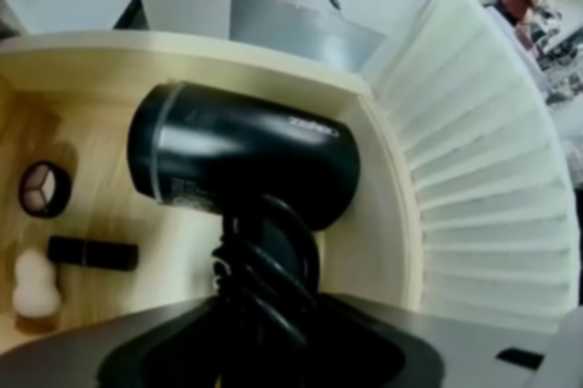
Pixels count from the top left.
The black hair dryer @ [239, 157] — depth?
10.7 centimeters

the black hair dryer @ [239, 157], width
5.4 centimeters

